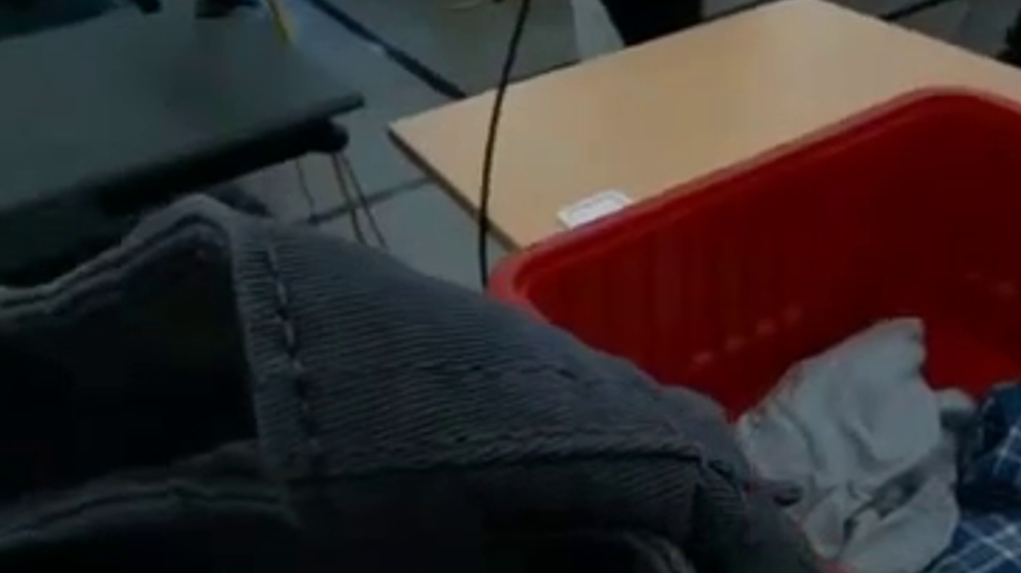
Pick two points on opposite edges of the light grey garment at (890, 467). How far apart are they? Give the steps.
True size ~ 16.3 cm
Edge pixels: (812, 360), (947, 545)
Size in the image = sqrt((947 - 812)**2 + (545 - 360)**2) = 229 px
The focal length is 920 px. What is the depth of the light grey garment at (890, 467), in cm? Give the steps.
Depth = focal length * true size / size in the image = 920 * 16.3 / 229 = 65.5 cm
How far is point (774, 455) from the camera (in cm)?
63.7
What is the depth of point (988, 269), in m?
0.744
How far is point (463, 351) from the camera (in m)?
0.093
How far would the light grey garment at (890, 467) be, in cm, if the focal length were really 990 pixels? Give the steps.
Depth = focal length * true size / size in the image = 990 * 16.3 / 229 = 70.5 cm
